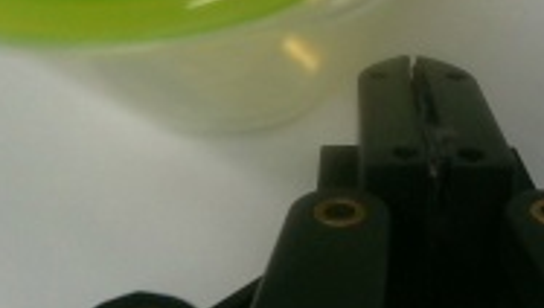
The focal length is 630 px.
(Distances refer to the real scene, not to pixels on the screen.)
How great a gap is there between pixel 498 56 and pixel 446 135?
60 mm

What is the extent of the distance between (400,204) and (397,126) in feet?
0.040

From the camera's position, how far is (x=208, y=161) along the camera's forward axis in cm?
13.3

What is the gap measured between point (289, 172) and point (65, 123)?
51 mm

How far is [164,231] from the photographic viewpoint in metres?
0.129

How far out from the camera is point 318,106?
127mm

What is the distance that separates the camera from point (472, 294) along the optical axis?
78mm

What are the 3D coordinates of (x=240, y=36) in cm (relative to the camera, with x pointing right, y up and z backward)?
(-0.6, 2.4, -13.0)

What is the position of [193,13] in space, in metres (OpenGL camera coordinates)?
(-0.016, 0.030, -0.133)

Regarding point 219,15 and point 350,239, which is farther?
point 219,15

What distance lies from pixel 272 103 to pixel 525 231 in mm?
72

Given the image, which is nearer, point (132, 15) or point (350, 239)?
point (350, 239)

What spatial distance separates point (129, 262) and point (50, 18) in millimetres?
58

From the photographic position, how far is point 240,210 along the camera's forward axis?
0.128 metres

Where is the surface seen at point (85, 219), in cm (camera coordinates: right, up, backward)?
(-3.6, -1.3, -13.3)

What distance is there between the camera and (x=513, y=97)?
127mm

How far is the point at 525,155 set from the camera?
0.121 m

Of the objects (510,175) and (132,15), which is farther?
(132,15)

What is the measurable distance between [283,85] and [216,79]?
14 mm

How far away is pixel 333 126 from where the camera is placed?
0.129m

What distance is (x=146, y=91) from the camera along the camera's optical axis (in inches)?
5.58
